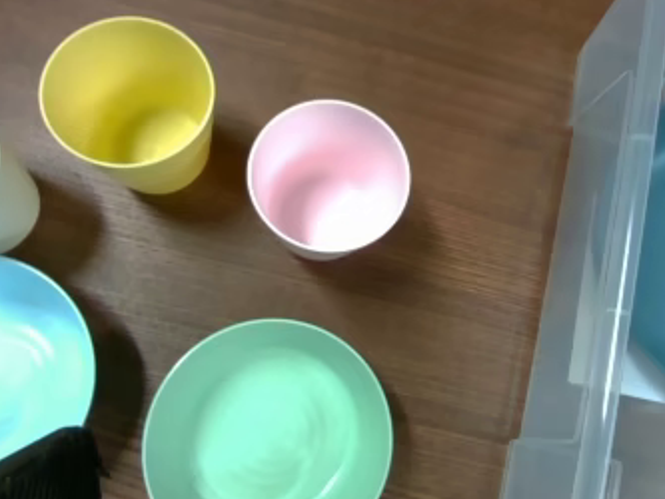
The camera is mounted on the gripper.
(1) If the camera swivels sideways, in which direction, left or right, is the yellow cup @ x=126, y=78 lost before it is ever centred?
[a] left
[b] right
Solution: [b]
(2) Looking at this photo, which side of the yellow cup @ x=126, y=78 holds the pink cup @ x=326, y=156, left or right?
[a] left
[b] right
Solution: [b]
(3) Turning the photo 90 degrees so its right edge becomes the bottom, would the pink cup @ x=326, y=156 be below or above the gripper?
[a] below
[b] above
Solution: [b]
